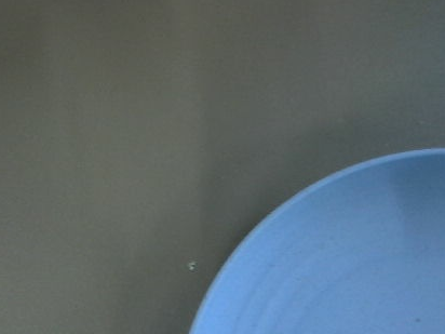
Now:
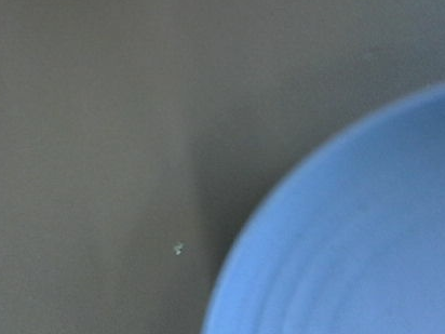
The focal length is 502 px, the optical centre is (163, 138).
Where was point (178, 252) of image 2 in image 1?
[191, 268]
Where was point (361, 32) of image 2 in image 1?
[336, 102]
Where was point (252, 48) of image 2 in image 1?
[252, 111]
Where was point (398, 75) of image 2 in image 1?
[364, 136]
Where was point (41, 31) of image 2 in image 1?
[91, 93]
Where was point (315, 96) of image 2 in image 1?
[300, 150]
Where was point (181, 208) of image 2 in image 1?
[194, 233]
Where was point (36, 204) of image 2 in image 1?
[82, 226]
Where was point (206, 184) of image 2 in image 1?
[214, 215]
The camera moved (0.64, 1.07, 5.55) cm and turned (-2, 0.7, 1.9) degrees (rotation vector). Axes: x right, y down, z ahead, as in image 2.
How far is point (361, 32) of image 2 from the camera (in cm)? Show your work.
Match in image 1: (336, 102)
Lens distortion: small
Corrected for the turn = (336, 102) rotated by (2, -0.7, -1.9) degrees = (328, 79)
Shift in y = 79 - 32 = 47 px
Pixels from centre = 79 - 138 = -59 px
Depth = (focal length * move down - pixels from centre * move ahead) / shift = (502 * 1.07 - (-59) * 5.55) / 47 = (537.14 - (-327.45)) / 47 = 864.59 / 47 = 18.4 cm
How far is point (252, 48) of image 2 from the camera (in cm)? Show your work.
Match in image 1: (252, 111)
Lens distortion: small
Corrected for the turn = (252, 111) rotated by (2, -0.7, -1.9) degrees = (245, 91)
Shift in y = 91 - 48 = 43 px
Pixels from centre = 91 - 138 = -47 px
Depth = (focal length * move down - pixels from centre * move ahead) / shift = (502 * 1.07 - (-47) * 5.55) / 43 = (537.14 - (-260.85)) / 43 = 797.99 / 43 = 18.6 cm
